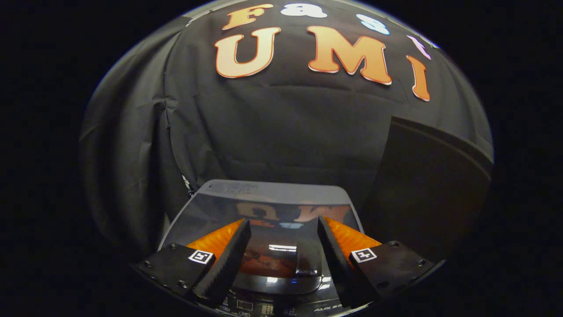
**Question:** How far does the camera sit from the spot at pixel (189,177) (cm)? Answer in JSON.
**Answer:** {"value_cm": 69.2}

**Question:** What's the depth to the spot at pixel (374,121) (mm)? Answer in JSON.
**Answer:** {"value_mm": 502}

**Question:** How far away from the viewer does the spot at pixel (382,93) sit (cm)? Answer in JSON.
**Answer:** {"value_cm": 43.5}

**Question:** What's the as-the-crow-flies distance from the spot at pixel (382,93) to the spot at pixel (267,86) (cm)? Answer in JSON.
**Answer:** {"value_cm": 48.9}

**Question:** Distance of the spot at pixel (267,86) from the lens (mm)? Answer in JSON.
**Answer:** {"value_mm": 500}

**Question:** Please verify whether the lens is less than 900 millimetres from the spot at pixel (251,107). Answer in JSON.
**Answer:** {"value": true}

